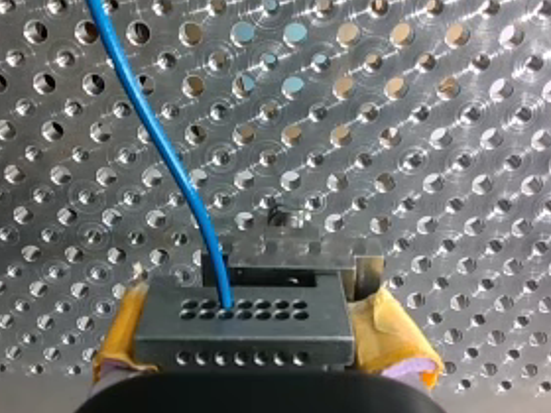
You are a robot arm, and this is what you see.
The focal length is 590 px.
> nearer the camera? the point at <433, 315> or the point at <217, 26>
the point at <217, 26>
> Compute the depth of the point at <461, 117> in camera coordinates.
about 24.2 centimeters
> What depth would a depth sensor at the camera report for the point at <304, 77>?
about 23.7 centimeters
